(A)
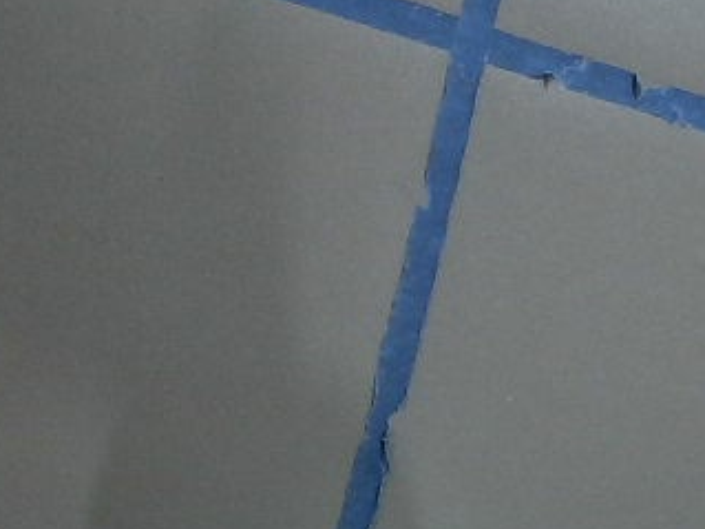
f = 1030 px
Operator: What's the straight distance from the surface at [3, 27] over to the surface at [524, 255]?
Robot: 14.1 centimetres.
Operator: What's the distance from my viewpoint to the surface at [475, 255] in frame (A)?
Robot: 27.1 centimetres.
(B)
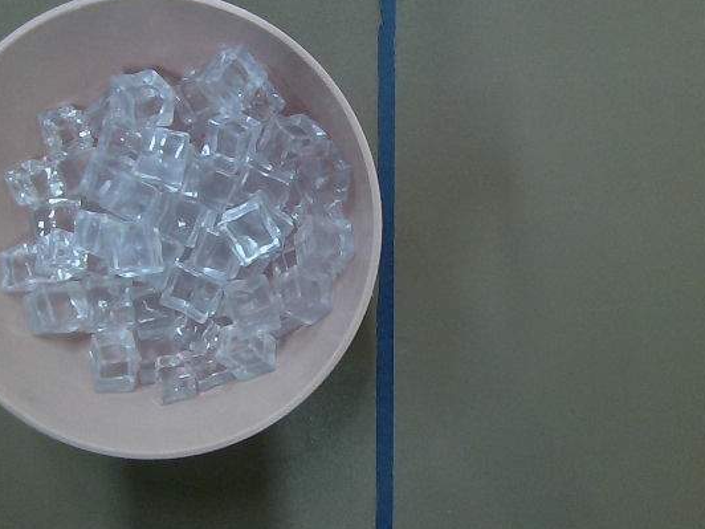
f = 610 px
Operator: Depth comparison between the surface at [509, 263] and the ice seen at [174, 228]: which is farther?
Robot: The surface at [509, 263].
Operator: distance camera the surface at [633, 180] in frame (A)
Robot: 27.9 centimetres.
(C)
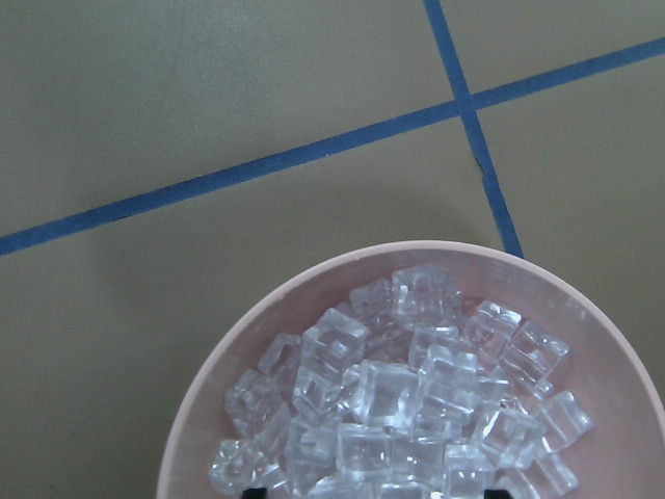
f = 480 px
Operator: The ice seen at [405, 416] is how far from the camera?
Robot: 22.4 centimetres.
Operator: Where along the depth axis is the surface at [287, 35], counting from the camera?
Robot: 28.5 centimetres.
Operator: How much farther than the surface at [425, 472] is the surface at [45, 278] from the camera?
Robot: 4.5 centimetres.
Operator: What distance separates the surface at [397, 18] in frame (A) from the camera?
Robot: 27.0 centimetres.
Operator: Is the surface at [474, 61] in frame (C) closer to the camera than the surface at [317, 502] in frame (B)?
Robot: Yes.
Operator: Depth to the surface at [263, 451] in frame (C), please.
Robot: 22.6 centimetres.
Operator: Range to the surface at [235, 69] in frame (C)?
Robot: 28.1 centimetres.
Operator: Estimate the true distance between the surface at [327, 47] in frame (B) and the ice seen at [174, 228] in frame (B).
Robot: 14.1 centimetres.
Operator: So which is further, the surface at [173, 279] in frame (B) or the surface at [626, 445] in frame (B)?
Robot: The surface at [626, 445] in frame (B).
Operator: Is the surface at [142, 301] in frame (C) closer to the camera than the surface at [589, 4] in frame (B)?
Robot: Yes.
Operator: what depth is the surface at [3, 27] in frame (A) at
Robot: 25.4 centimetres.
